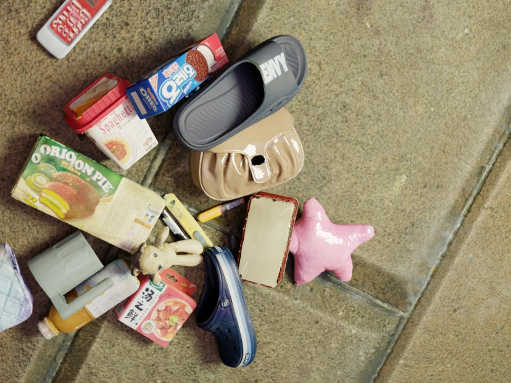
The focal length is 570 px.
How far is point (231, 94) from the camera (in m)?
0.878
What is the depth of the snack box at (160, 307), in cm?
105.3
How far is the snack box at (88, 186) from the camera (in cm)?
96.2
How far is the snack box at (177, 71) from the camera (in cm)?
90.9
